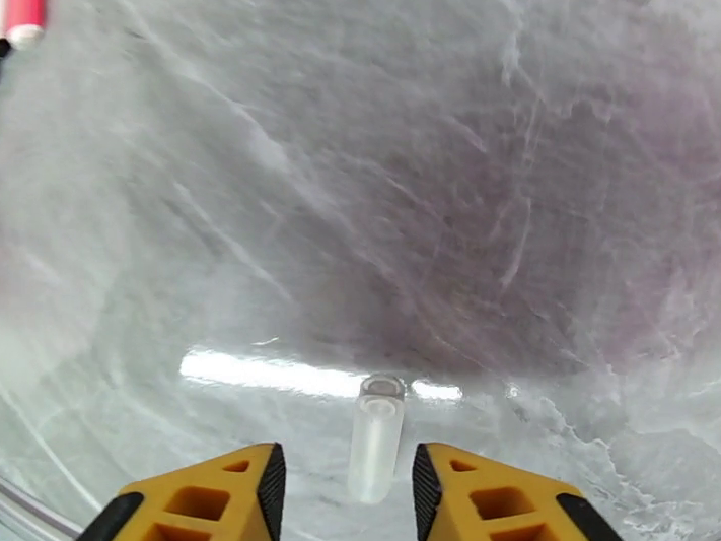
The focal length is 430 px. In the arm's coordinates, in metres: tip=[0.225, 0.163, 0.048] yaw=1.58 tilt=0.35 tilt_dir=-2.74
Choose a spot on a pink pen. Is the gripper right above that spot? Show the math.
Pink pen: pixel (21, 35)
Spot straight below the gripper: (373, 382)
Gap right in the picture ≈ -0.141 m
Gap up in the picture ≈ 0.132 m
Picture right, in the arm's axes = (cos(yaw), sin(yaw)) = (cos(1.58), sin(1.58)) = (-0.009, 1.000)
Picture up, in the arm's axes = (-sin(yaw), cos(yaw)) = (-1.000, -0.009)
Move = gap right × picture right + gap up × picture up = -0.141 × (-0.009, 1.000) + 0.132 × (-1.000, -0.009) = (-0.131, -0.142) m
Goal = tip + move = (0.225, 0.163) + (-0.131, -0.142) = (0.094, 0.021) m
Distance to move = √((-0.131)² + (-0.142)²) = 0.193 m
Lined up (within 0.02 m)? 0.193 ≥ 0.02, so no
